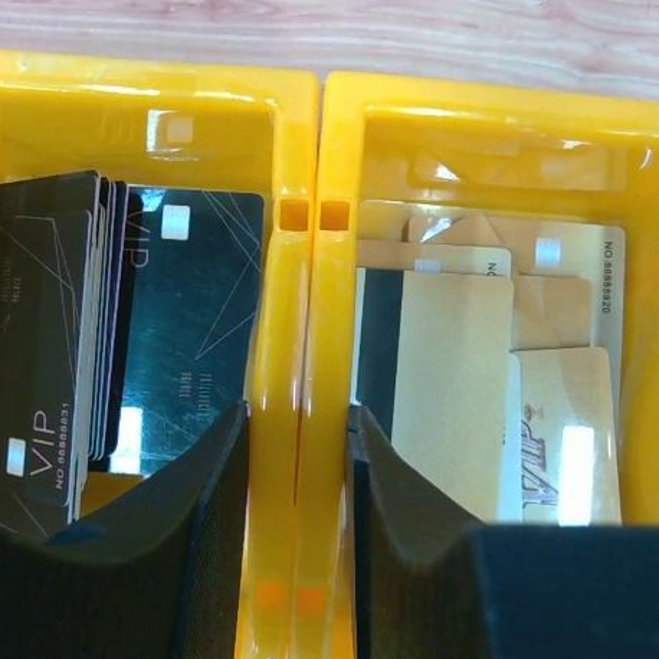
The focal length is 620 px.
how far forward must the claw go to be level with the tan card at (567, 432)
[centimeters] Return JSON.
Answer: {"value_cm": 2.5}
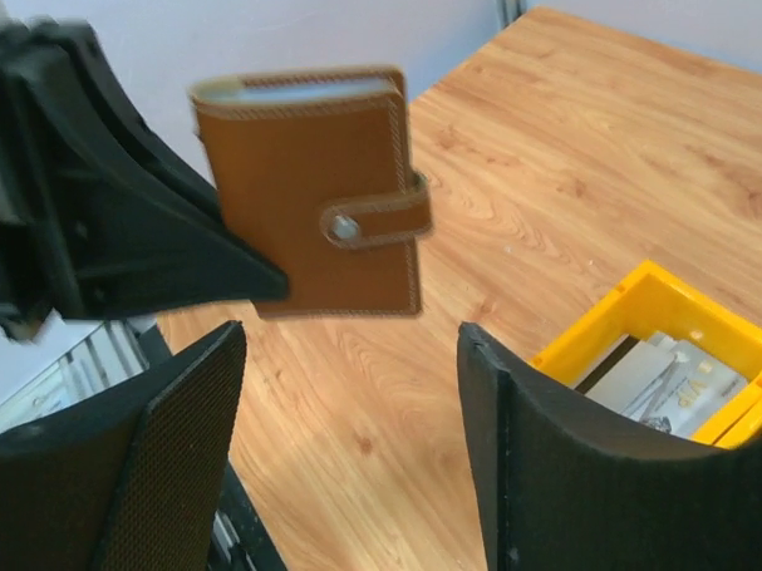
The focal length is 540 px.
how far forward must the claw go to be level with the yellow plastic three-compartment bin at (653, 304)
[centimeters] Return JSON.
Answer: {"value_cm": 17.9}
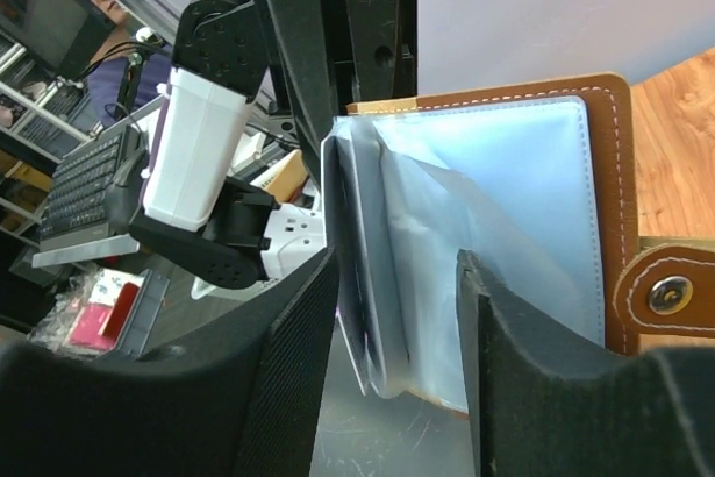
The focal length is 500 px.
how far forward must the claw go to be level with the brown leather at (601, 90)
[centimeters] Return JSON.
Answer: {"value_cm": 2.0}
